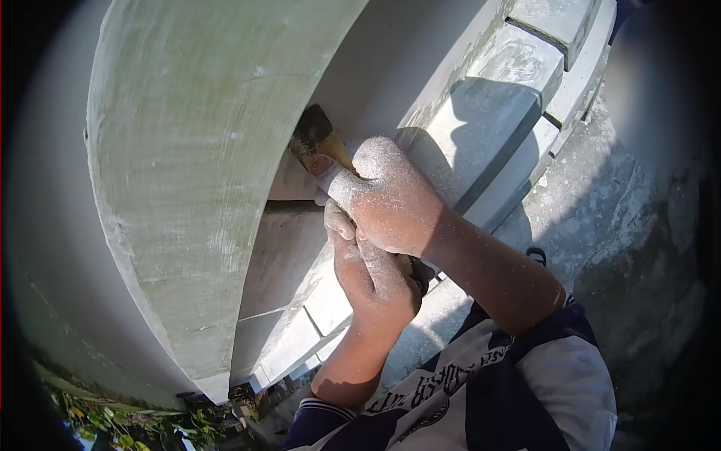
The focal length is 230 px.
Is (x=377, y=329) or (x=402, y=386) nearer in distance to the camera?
(x=377, y=329)

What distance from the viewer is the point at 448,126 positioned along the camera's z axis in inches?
9.20

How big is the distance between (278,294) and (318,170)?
27.6 centimetres

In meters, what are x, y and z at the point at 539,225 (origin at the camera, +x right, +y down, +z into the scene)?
(0.914, -0.009, 0.923)

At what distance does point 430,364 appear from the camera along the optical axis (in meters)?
0.350

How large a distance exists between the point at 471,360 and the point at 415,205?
1.129 ft

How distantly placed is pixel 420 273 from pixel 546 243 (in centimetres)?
112.3

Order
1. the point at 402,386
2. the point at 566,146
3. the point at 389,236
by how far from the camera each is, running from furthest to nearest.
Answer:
the point at 566,146, the point at 402,386, the point at 389,236

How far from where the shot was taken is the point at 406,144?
0.828 ft

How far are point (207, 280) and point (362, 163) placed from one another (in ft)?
0.411

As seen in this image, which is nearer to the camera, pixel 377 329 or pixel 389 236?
pixel 389 236

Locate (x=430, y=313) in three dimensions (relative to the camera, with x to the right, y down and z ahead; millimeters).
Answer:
(444, 552, 1353)

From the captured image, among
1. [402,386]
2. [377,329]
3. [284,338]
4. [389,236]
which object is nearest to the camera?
[389,236]

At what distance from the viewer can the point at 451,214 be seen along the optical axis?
165 millimetres

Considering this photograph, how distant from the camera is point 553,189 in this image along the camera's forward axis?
841 millimetres

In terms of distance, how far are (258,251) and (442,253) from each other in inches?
7.88

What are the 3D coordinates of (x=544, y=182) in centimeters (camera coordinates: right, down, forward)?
(92.3, -22.3, 87.4)

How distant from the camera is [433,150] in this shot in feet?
0.817

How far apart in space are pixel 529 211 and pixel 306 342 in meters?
1.142

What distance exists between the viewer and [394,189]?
14.2cm

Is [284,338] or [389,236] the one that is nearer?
[389,236]

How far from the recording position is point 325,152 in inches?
6.62

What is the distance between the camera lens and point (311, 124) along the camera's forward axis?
0.158 m
